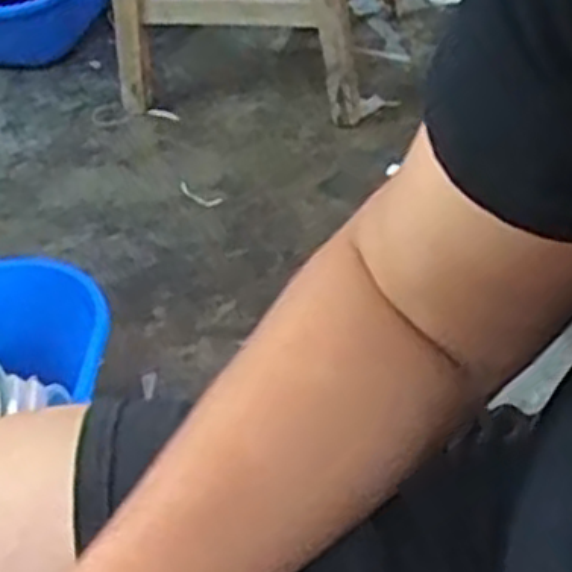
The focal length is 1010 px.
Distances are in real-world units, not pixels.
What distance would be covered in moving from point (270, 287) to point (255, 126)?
1.233 ft

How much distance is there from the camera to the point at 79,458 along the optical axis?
485mm

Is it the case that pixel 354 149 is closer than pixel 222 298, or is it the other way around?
pixel 222 298

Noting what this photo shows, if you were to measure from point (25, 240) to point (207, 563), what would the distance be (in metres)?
1.19

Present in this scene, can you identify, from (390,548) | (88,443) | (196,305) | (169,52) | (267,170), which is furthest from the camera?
(169,52)

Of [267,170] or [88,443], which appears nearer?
[88,443]

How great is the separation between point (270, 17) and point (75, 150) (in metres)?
0.39

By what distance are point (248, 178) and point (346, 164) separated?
0.490 feet

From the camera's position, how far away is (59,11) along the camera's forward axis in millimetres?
1812

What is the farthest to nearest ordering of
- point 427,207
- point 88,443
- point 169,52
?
point 169,52 > point 88,443 > point 427,207

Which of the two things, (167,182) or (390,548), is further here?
(167,182)

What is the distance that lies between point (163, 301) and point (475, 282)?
3.286ft

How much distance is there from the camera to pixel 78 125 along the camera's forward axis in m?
1.70

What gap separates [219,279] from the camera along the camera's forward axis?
52.93 inches

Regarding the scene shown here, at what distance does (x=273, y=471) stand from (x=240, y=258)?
3.333ft

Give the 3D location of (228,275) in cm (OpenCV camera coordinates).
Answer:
(-7.5, -1.4, 134.6)

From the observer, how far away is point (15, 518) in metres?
0.47

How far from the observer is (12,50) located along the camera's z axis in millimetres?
1847

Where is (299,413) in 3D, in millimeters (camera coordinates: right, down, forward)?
(5, 47, 375)

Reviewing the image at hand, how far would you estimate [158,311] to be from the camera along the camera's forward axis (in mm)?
1302

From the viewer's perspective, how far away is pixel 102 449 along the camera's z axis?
0.49 m

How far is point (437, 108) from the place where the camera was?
32.5 centimetres

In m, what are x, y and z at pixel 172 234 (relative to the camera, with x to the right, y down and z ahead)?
(-0.159, -0.073, 1.437)
